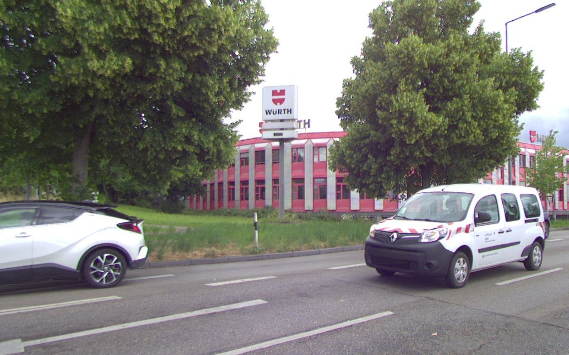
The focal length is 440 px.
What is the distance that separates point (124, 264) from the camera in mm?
7975

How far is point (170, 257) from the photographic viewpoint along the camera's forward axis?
11.2 m

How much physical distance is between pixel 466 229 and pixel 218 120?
29.5 ft

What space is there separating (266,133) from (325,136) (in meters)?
13.9

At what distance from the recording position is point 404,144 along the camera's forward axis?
17427mm

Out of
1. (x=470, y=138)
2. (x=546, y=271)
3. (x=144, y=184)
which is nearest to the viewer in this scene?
(x=546, y=271)

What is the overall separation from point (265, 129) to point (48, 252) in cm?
2066

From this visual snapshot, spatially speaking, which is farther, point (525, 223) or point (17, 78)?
point (17, 78)

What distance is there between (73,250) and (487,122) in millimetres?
15354

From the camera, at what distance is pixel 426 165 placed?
20419mm

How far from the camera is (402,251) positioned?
293 inches

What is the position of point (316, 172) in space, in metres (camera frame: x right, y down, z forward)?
(3.03, -0.49, 40.12)

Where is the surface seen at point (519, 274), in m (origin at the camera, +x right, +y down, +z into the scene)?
(4.65, 1.84, 8.39)

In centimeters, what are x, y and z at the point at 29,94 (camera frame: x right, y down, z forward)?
(-572, -179, 1007)

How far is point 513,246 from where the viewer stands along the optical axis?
8375 millimetres

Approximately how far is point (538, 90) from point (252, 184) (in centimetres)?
2898

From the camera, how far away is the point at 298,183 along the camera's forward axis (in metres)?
40.8

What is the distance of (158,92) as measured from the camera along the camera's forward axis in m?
10.2

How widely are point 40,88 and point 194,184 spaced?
3523 cm

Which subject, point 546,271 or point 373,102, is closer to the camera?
point 546,271

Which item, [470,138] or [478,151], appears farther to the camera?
[478,151]

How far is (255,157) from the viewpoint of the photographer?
43.5 meters

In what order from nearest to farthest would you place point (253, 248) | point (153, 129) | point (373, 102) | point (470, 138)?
point (153, 129), point (253, 248), point (470, 138), point (373, 102)
